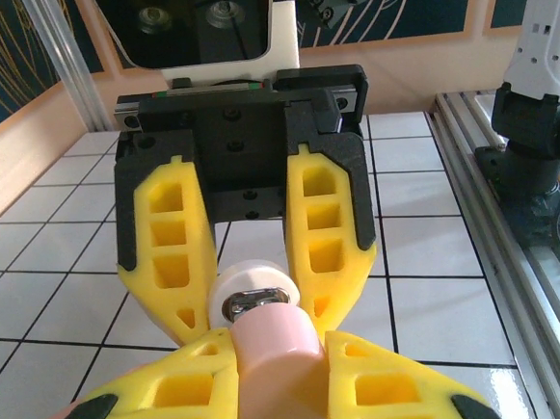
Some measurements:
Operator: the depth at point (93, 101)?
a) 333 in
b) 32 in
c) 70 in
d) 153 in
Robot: b
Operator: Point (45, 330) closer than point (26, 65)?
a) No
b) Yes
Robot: b
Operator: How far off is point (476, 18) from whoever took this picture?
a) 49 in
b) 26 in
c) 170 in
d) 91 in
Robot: b
